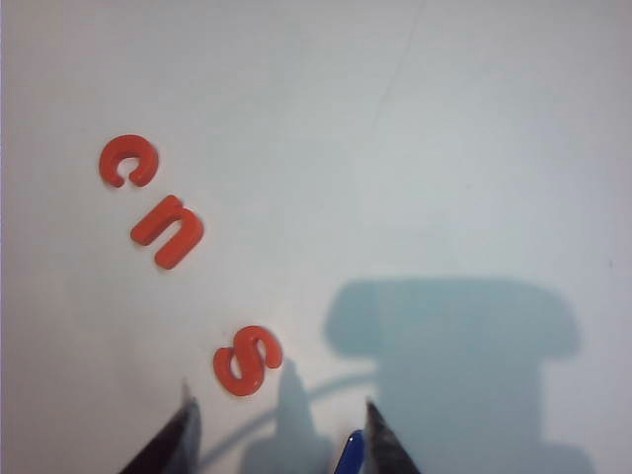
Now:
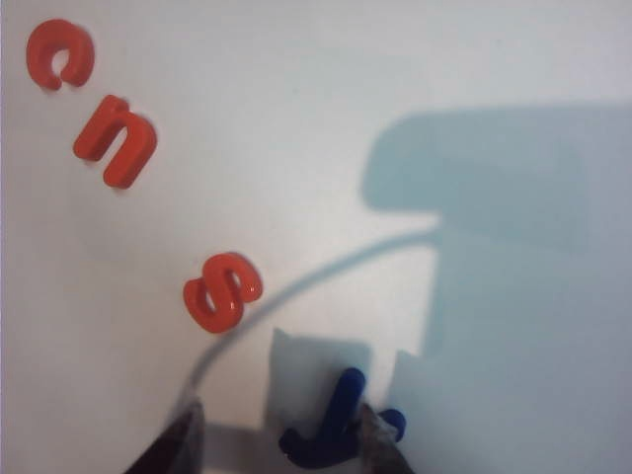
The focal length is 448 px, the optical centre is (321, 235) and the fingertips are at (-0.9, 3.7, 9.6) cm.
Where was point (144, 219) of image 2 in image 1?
[183, 296]
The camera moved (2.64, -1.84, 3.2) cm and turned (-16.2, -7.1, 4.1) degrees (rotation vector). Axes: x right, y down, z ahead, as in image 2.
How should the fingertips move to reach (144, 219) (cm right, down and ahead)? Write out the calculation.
Match in image 1: (183, 296)
Lens distortion: small
With the camera's turn undone = (183, 296) rotated by (16.2, 7.1, -4.1) degrees = (242, 176)
Parallax in x = 242 - 144 = 98 px
Pixels from centre = 242 - 321 = -79 px
Depth = (focal length · move right - pixels from centre · move ahead) / parallax = (448 · 2.64 - (-79) · 3.2) / 98 = (1182.72 - (-252.8)) / 98 = 1435.52 / 98 = 14.6 cm
Right of the camera = (x - centre x) · depth / focal length = (144 - 321) · 14.6 / 448 = -5.8 cm
Down from the camera = (y - centre y) · depth / focal length = (219 - 235) · 14.6 / 448 = -0.5 cm
Offset = (right, down, depth) - fingertips = (-5.8, -0.5, 14.6) - (-0.9, 3.7, 9.6) = (-4.9, -4.2, 5.0) cm
If I closed now, would that point be between the fingertips? no
